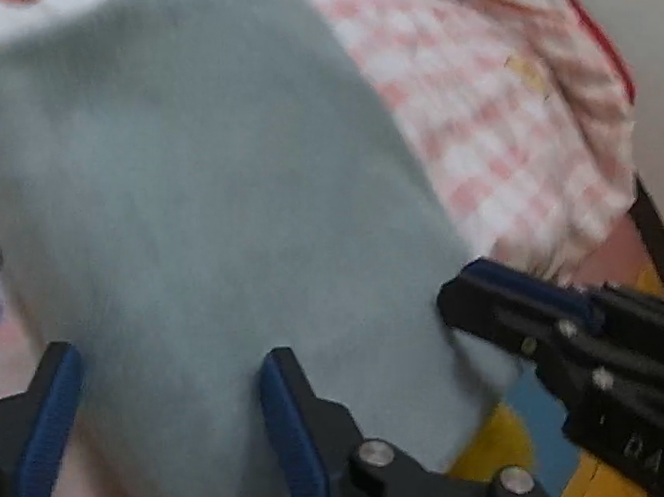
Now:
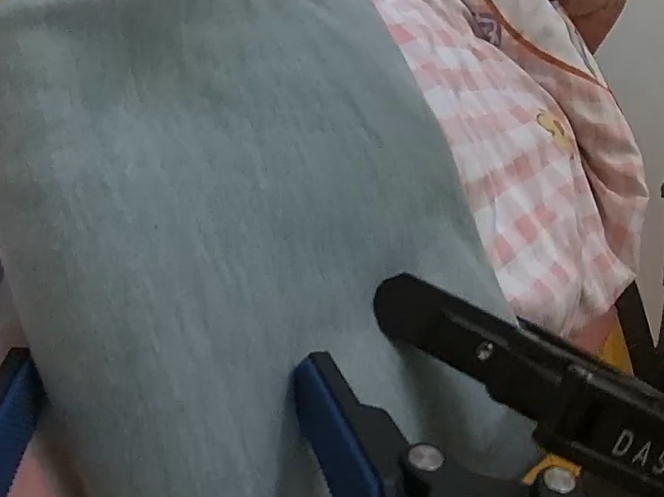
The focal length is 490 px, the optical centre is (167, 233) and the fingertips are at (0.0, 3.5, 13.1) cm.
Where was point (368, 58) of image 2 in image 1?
[299, 44]
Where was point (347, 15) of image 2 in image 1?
[275, 9]
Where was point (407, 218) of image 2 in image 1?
[355, 180]
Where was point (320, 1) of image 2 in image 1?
[248, 2]
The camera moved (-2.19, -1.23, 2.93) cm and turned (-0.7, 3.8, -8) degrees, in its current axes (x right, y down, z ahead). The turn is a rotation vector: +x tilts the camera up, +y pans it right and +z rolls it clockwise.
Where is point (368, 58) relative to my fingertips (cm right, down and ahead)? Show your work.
Match in image 1: (299, 44)
Lens distortion: too large to triangulate
Depth by eye ~ 15.5 cm
Right of the camera ~ 7.1 cm
Down from the camera ~ -6.2 cm
Offset = (right, down, depth) - fingertips = (7.1, -6.2, 15.5) - (0.0, 3.5, 13.1) = (7.1, -9.7, 2.4) cm
Between the fingers? no
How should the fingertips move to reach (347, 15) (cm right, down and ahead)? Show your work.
Match in image 1: (275, 9)
Lens distortion: too large to triangulate
Depth by eye ~ 15.9 cm
Right of the camera ~ 6.6 cm
Down from the camera ~ -8.0 cm
Offset = (right, down, depth) - fingertips = (6.6, -8.0, 15.9) - (0.0, 3.5, 13.1) = (6.6, -11.5, 2.8) cm
Between the fingers? no
